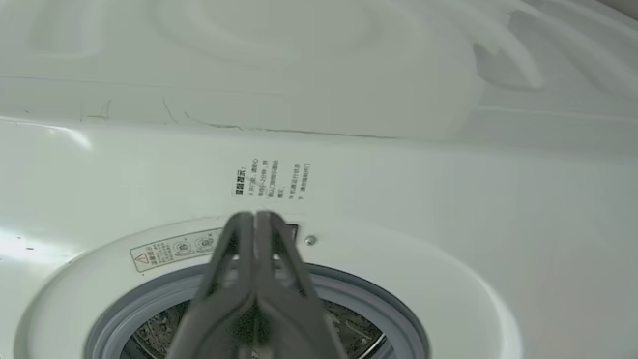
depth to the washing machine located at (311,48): 42.4 centimetres
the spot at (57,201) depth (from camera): 30.1 centimetres
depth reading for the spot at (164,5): 47.5 centimetres
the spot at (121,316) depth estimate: 40.0 centimetres
